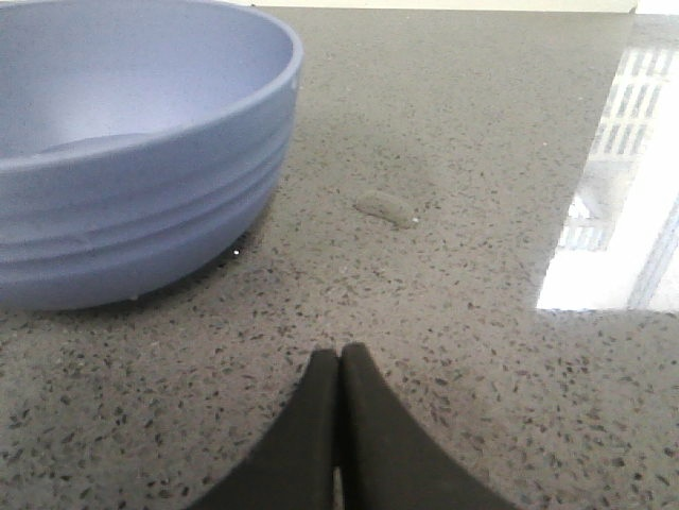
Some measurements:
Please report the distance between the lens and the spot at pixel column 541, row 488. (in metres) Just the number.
0.131
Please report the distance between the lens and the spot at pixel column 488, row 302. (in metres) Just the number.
0.183
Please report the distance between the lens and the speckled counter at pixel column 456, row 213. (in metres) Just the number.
0.227
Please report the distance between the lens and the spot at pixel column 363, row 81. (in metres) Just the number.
0.352
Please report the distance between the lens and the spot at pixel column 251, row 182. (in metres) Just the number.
0.151
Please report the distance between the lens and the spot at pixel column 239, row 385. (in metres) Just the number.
0.153
